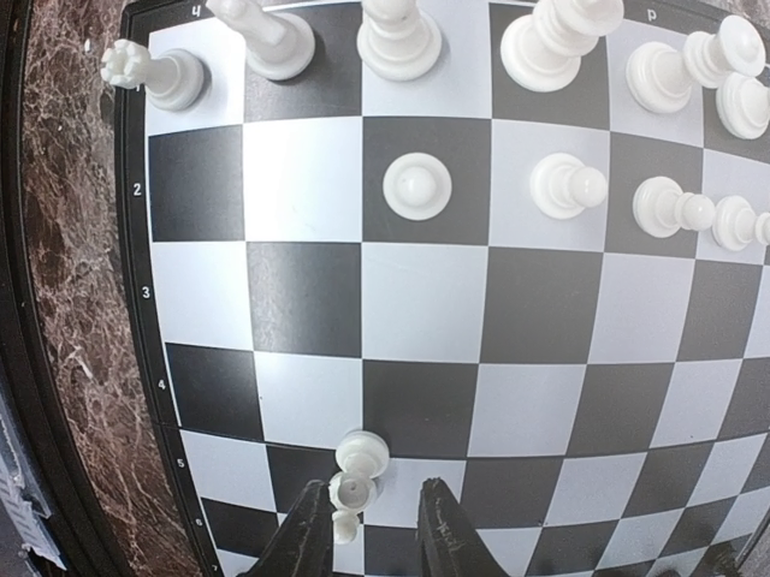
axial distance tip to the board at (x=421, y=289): 0.032m
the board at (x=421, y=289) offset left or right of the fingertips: 0.012m right
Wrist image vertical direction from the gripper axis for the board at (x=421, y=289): up
